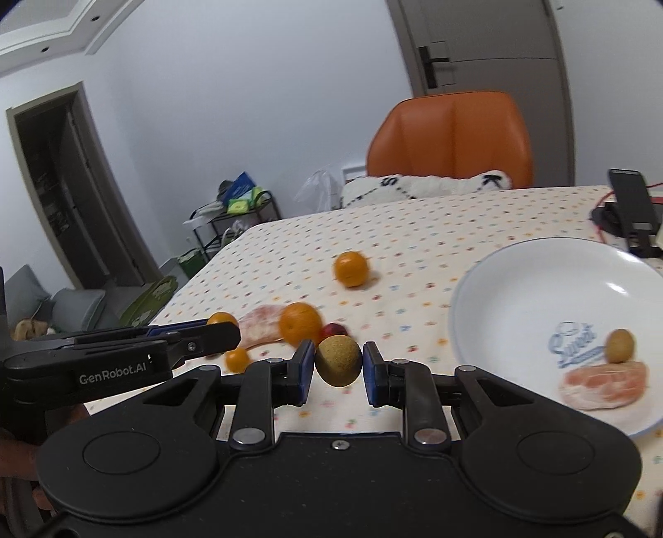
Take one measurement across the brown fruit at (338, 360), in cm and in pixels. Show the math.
True size ≈ 2.2 cm
Endpoints: (338, 335), (338, 387)
Apparent size = 387 - 335 = 52 px
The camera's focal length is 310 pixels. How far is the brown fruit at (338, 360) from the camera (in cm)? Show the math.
Distance = focal length · true size / apparent size = 310 · 2.2 / 52 = 13.1 cm
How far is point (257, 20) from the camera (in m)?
1.31
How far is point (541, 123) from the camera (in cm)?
126.1
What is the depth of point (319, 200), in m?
1.65
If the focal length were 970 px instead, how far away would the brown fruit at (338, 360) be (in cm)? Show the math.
Distance = focal length · true size / apparent size = 970 · 2.2 / 52 = 41.0 cm
